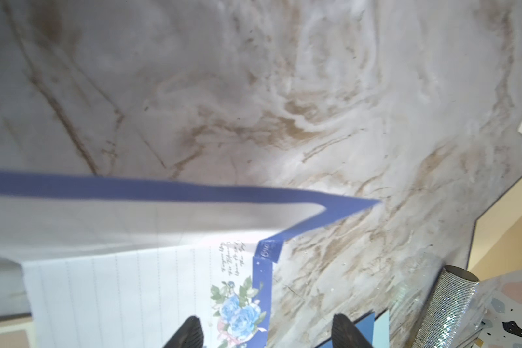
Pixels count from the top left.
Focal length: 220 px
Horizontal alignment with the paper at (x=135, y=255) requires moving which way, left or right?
I'd say left.
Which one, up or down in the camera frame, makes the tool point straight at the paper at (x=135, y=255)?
Up, as the camera sees it.
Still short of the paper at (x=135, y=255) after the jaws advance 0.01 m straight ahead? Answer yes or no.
yes
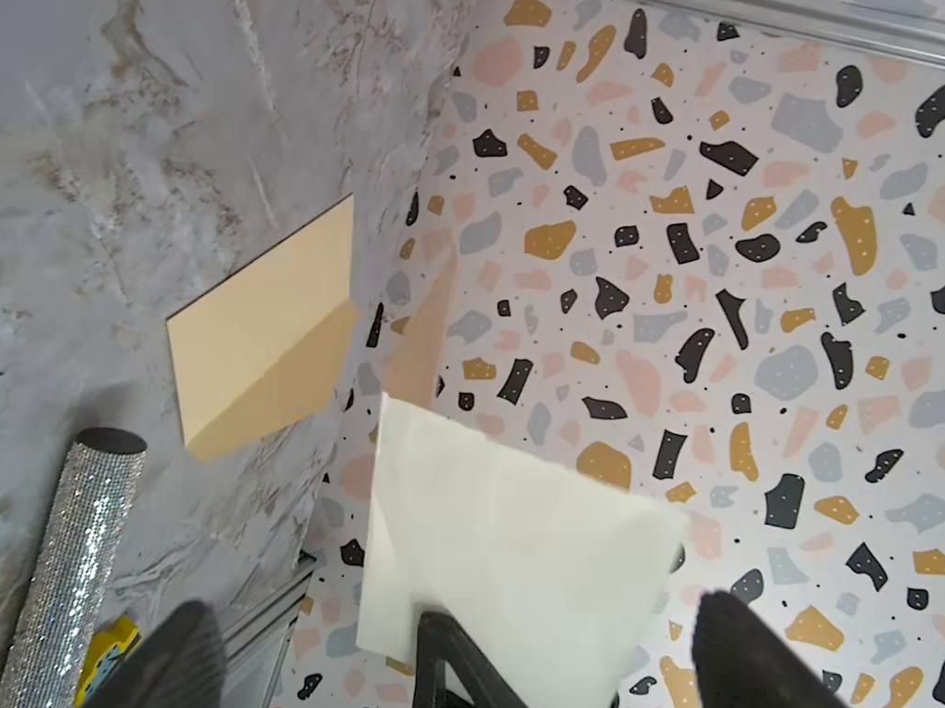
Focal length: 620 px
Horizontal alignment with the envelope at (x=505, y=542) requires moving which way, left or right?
I'd say right.
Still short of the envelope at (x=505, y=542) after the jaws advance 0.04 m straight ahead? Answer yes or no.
yes
